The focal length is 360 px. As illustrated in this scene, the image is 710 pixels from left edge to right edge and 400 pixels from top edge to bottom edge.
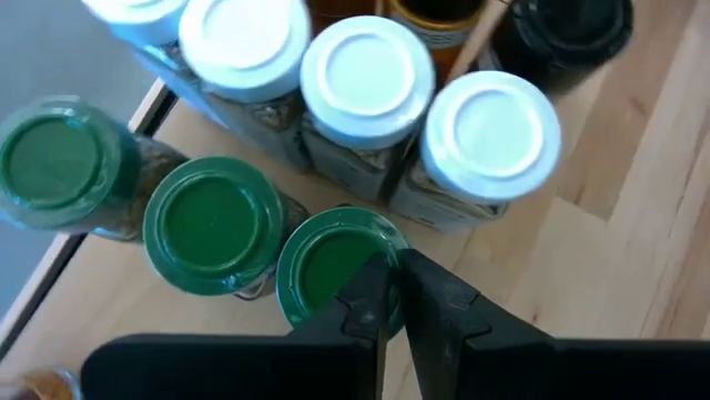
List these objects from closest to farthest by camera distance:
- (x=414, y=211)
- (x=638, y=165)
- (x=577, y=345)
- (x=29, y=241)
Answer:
(x=577, y=345) → (x=414, y=211) → (x=29, y=241) → (x=638, y=165)

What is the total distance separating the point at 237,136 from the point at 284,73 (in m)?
0.155

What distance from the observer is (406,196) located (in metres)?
0.168

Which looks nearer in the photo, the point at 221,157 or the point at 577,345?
the point at 577,345

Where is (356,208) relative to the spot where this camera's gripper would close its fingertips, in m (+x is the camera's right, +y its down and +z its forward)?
(-0.010, -0.017, 0.001)

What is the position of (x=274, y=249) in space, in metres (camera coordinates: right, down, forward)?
(-0.026, 0.014, 0.110)

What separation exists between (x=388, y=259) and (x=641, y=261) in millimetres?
254

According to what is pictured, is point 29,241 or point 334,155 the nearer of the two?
point 334,155

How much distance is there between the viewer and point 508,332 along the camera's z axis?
0.192 feet

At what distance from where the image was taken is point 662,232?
0.868 feet

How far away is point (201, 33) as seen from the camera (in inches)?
4.61

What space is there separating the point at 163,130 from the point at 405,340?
22.8cm

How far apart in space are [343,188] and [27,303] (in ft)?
0.703

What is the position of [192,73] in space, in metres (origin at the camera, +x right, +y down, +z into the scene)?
(-0.069, -0.054, 0.148)

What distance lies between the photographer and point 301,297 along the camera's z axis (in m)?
0.105

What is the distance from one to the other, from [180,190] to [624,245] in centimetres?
29.6

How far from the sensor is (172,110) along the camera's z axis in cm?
26.1

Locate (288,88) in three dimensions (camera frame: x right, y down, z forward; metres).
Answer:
(-0.024, -0.040, 0.126)

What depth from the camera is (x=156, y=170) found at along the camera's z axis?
0.139 metres

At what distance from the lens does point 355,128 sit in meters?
0.115

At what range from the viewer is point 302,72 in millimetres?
118

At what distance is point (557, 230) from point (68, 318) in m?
0.324

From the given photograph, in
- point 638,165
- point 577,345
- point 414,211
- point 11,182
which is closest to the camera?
point 577,345

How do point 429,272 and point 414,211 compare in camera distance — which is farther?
point 414,211

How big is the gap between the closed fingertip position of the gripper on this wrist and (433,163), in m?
0.035

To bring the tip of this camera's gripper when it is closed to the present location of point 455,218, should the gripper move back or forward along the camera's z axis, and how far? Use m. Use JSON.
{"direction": "forward", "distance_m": 0.054}

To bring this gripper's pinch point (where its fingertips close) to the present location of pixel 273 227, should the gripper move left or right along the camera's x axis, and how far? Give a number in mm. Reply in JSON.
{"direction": "left", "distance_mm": 36}
